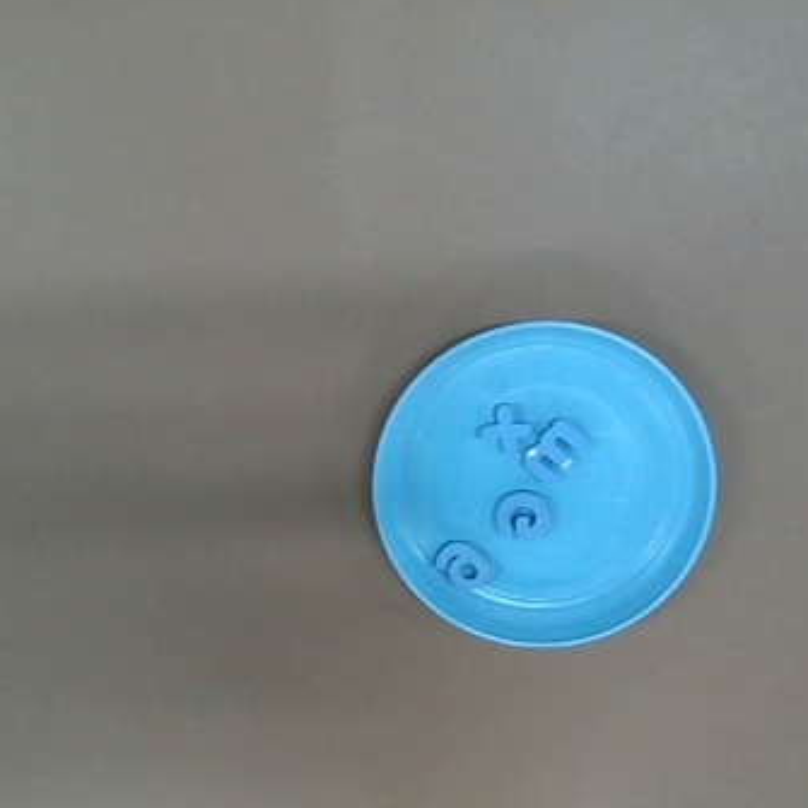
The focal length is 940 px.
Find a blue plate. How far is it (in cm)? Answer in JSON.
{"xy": [543, 488], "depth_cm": 56.1}
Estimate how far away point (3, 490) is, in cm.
58.0
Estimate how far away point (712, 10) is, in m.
0.480
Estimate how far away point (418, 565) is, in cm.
56.8
